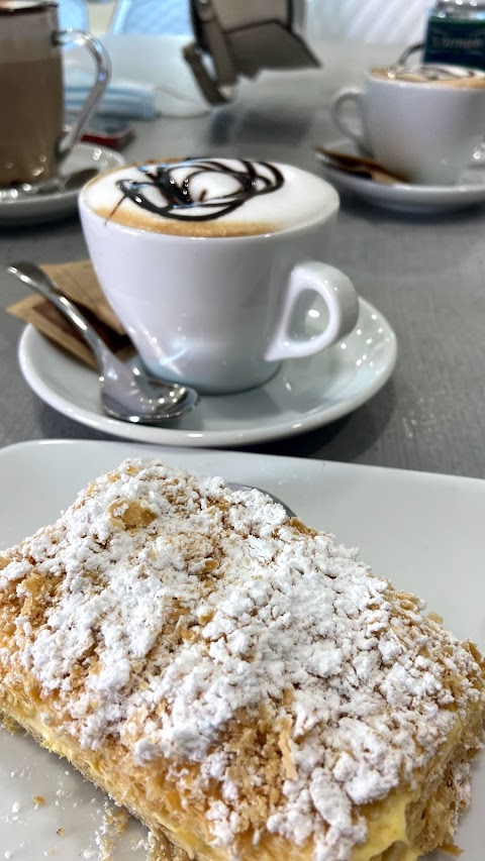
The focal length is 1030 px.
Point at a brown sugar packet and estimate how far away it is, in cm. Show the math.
Pixel: (89, 304)
Endpoints: (32, 294), (131, 351)
Span in the image = √((131 - 32)² + (351 - 294)²) = 114 px
Physical span ≈ 4.6 cm
Distance from the camera = focal length · physical span / span in the image = 1030 · 4.6 / 114 = 41.6 cm
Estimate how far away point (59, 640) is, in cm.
26.5
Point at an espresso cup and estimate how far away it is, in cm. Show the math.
Pixel: (216, 265)
Endpoints: (79, 203), (352, 326)
Span in the image = √((352 - 79)² + (326 - 203)²) = 299 px
Physical span ≈ 10.6 cm
Distance from the camera = focal length · physical span / span in the image = 1030 · 10.6 / 299 = 36.5 cm
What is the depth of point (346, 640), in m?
0.264
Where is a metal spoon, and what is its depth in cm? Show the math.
Pixel: (114, 372)
Endpoints: (13, 263), (167, 417)
Span in the image = √((167 - 13)² + (417 - 263)²) = 218 px
Physical span ≈ 7.9 cm
Distance from the camera = focal length · physical span / span in the image = 1030 · 7.9 / 218 = 37.3 cm
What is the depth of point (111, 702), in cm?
25.7
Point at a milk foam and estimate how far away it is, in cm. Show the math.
Pixel: (218, 199)
Endpoints: (83, 195), (335, 199)
Span in the image = √((335 - 83)² + (199 - 195)²) = 252 px
Physical span ≈ 9.0 cm
Distance from the camera = focal length · physical span / span in the image = 1030 · 9.0 / 252 = 36.8 cm
